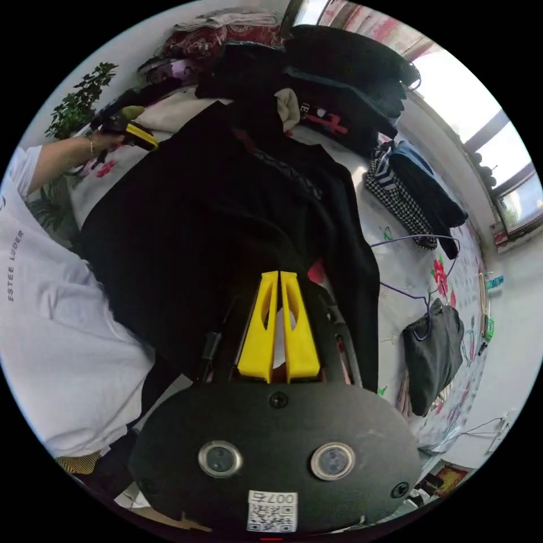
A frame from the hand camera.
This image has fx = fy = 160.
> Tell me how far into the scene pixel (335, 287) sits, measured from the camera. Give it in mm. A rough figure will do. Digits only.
295
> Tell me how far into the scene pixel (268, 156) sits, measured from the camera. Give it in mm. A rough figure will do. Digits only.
328
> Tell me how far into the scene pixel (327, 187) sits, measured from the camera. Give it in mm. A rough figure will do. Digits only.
326
